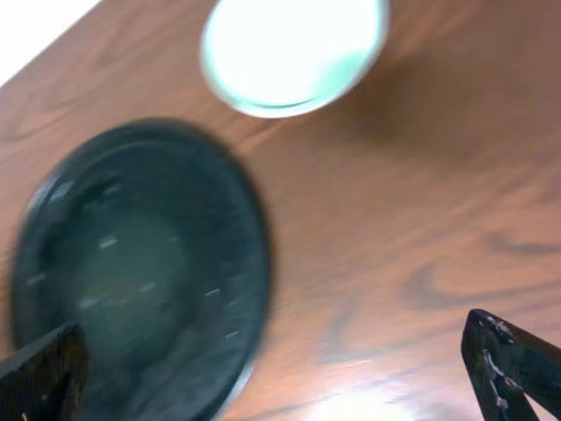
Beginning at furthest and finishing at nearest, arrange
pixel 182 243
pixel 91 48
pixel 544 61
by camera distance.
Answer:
pixel 91 48 → pixel 182 243 → pixel 544 61

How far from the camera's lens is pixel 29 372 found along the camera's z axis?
72 mm

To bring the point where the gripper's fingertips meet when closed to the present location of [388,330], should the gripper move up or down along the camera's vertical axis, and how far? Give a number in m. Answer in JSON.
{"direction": "down", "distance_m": 0.068}

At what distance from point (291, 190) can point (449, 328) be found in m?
0.184

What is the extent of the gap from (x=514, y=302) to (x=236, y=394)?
0.824ft

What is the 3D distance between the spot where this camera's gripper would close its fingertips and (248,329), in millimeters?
281

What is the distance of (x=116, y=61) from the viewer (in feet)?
1.646

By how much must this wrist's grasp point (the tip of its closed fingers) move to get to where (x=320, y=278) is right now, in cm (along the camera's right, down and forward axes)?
(4.1, 2.9, 26.0)

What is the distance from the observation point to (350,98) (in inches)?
14.87

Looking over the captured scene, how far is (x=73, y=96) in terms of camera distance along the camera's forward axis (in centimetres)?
51.8

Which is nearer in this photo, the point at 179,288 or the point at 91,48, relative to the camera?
the point at 179,288

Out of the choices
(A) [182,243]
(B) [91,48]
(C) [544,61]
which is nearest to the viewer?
(C) [544,61]

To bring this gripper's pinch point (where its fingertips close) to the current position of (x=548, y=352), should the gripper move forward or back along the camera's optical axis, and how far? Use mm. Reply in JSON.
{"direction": "back", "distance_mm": 24}

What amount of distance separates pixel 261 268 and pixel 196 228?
88mm

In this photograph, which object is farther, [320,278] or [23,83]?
[23,83]

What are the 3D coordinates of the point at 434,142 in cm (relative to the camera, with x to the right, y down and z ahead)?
(13.7, -6.1, 34.2)

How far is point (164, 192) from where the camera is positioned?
429mm

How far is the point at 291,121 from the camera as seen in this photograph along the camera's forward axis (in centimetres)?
39.5

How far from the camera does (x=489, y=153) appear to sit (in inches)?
12.80

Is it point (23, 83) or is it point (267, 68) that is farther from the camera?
point (23, 83)

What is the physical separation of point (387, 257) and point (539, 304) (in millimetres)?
115

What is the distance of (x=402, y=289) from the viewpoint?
32.9 cm

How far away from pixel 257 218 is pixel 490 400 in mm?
304

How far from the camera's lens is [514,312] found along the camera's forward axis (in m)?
0.297

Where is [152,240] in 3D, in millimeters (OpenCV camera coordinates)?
(-144, 34, 422)

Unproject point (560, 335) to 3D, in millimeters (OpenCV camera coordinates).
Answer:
(207, 92, 287)
